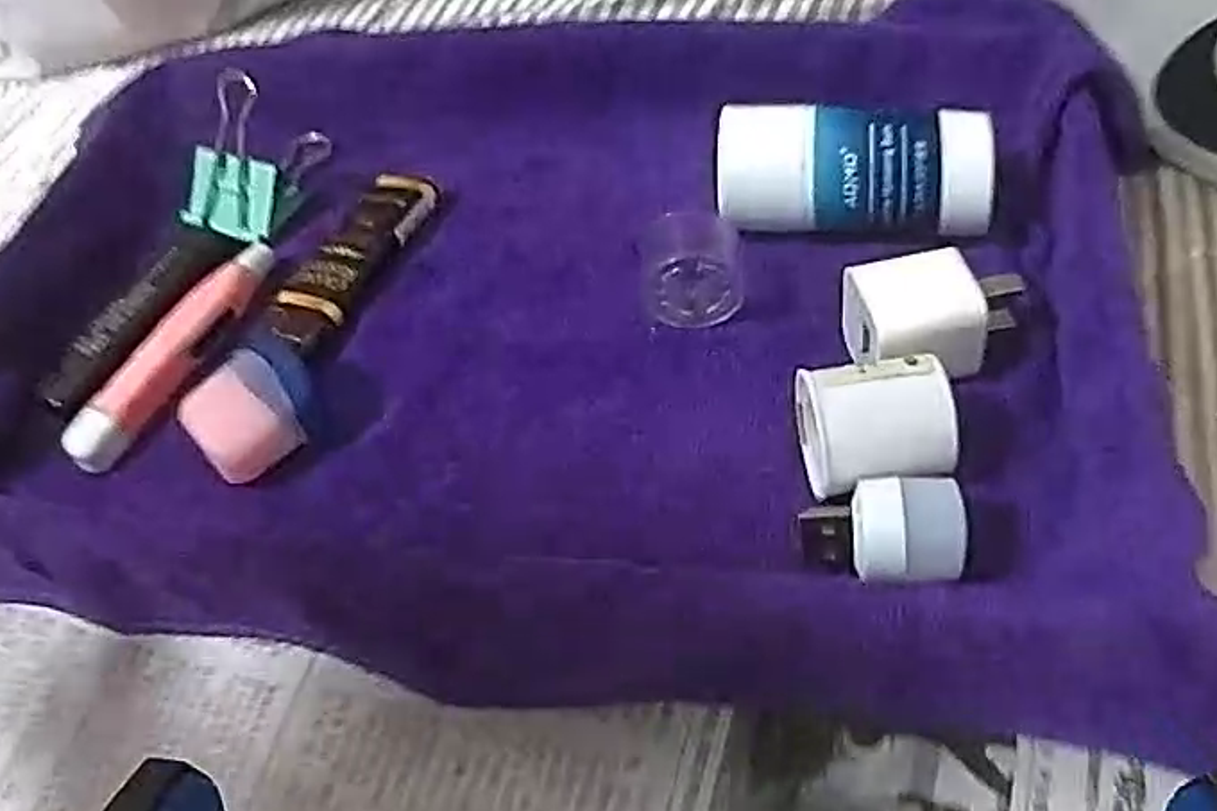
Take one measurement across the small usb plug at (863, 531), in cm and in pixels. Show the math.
Real span ≈ 3.6 cm
Opposite edges: (797, 531), (967, 531)
Span in the image = 967 − 797 = 170 px
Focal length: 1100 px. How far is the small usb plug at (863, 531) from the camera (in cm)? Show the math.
Distance = focal length × real span ÷ span in the image = 1100 × 3.6 ÷ 170 = 23.3 cm
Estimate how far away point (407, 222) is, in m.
0.322
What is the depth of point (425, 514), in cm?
26.2
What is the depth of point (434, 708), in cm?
23.4
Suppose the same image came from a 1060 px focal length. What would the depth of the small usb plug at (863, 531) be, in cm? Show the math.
Distance = focal length × real span ÷ span in the image = 1060 × 3.6 ÷ 170 = 22.4 cm
